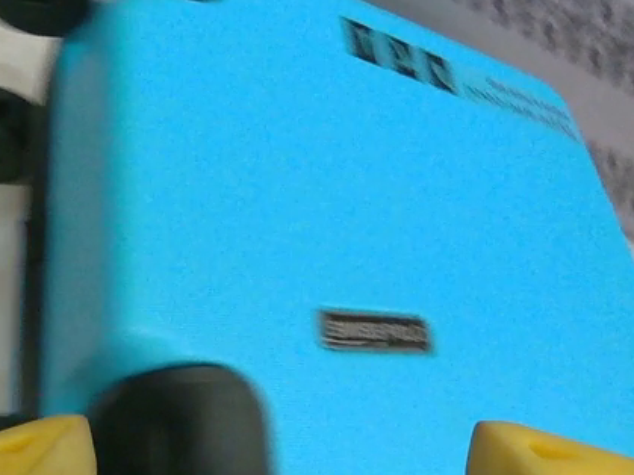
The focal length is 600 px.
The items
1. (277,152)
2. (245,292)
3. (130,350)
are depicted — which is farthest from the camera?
(277,152)

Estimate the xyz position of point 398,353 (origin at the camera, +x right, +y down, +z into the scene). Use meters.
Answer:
(0.032, 0.046, 0.239)

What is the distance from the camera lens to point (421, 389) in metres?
0.237

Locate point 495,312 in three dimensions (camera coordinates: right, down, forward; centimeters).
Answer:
(8.2, 3.5, 28.2)

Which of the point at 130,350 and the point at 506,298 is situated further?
the point at 506,298

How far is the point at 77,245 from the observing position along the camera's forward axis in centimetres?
22.9

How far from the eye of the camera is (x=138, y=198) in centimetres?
20.9

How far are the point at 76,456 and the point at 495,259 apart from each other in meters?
0.248

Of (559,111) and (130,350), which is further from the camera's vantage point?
(559,111)

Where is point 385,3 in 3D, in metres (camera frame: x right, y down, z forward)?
(0.058, -0.202, 0.516)

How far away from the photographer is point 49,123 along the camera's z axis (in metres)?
0.295

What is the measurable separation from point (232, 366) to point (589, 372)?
194mm

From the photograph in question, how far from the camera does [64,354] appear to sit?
0.220m

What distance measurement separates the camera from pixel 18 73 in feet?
1.485

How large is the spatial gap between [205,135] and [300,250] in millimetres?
60

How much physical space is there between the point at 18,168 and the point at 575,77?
50.7 centimetres

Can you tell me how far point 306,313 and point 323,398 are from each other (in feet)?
0.103

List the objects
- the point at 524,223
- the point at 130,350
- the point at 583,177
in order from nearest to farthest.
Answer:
the point at 130,350 < the point at 524,223 < the point at 583,177

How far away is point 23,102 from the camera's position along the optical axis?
0.384m

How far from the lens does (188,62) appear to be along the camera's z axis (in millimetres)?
249

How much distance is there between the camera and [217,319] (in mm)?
203

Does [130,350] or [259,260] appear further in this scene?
[259,260]

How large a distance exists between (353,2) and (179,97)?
14.4cm
